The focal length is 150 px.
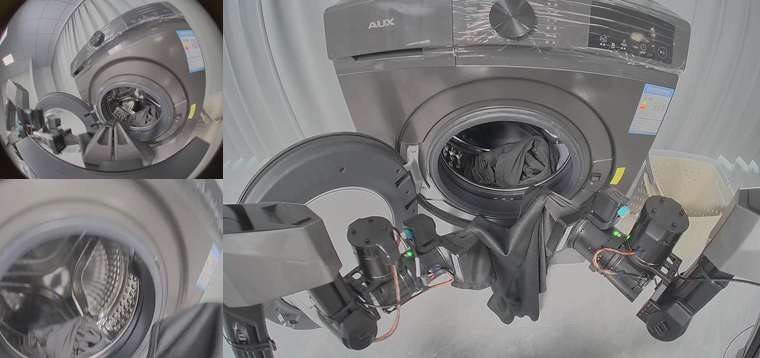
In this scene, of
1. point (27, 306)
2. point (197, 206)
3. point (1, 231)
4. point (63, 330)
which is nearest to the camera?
point (1, 231)

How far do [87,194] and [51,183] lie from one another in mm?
45

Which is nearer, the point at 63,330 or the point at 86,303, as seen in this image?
the point at 63,330

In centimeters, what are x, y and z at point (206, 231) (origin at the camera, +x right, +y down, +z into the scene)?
(20.0, -9.1, 29.5)

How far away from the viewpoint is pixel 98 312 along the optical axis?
0.56m

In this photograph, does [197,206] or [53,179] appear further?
[197,206]

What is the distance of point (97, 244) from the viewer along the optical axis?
1.754ft

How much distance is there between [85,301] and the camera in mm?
532

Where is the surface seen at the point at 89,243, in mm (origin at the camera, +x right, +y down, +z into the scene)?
(-72, -84, 509)

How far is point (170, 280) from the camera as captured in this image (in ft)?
0.96

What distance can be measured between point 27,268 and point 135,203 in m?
0.36

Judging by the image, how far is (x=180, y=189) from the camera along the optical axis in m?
0.23

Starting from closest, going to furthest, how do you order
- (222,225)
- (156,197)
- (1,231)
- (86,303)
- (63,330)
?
(1,231), (156,197), (222,225), (63,330), (86,303)

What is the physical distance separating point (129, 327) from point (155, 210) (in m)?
0.27

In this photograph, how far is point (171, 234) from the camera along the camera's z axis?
0.26m

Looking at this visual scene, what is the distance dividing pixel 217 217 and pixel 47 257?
0.45 metres

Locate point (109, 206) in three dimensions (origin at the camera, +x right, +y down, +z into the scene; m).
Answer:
(-0.003, -0.085, 0.207)

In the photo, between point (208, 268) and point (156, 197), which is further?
point (208, 268)

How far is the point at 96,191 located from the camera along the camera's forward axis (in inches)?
7.60

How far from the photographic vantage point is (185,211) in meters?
0.25

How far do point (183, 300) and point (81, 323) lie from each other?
0.975ft

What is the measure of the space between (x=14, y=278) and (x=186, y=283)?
0.47 metres

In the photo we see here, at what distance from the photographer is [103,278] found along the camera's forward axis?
1.858 feet
